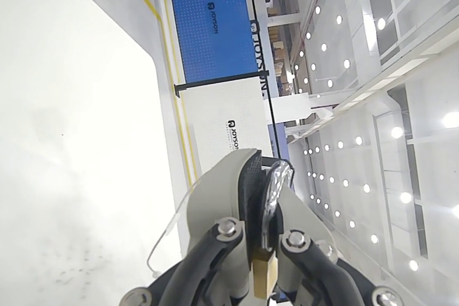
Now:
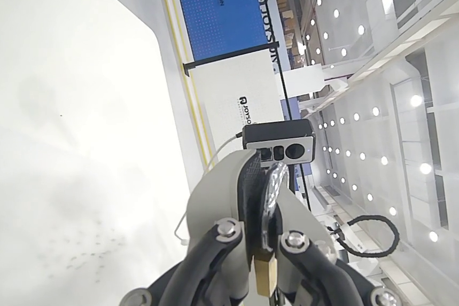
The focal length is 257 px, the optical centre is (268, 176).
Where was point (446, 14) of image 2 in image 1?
[426, 54]
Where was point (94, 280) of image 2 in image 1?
[79, 296]
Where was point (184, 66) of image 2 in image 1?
[175, 87]
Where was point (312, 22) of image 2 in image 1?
[301, 54]
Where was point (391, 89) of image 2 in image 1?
[374, 120]
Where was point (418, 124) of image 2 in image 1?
[399, 155]
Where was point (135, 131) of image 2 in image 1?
[128, 151]
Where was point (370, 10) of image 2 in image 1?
[355, 46]
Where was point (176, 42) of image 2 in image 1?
[169, 64]
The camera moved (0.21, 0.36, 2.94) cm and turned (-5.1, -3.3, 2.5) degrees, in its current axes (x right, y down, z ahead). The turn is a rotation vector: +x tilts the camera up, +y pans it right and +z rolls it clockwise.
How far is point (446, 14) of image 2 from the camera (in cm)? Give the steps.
In image 1: (426, 54)
Lens distortion: too large to triangulate
Estimated depth ≈ 355.1 cm
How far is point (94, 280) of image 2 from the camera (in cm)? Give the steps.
In image 1: (79, 296)
Lens distortion: too large to triangulate
Estimated depth ≈ 30.2 cm
